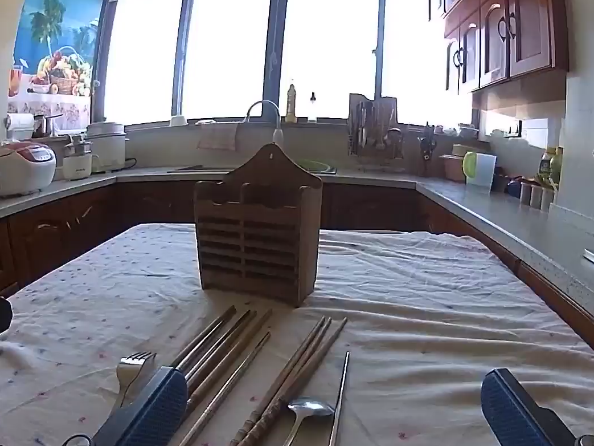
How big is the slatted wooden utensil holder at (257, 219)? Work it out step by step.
Physical span ~ 18.7 cm
Edges: (250, 293), (262, 147)
Apparent span = sqrt((262 - 250)**2 + (293 - 147)**2) = 146 px
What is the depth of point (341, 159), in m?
1.893
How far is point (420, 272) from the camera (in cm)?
52.9
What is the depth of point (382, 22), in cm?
180.1
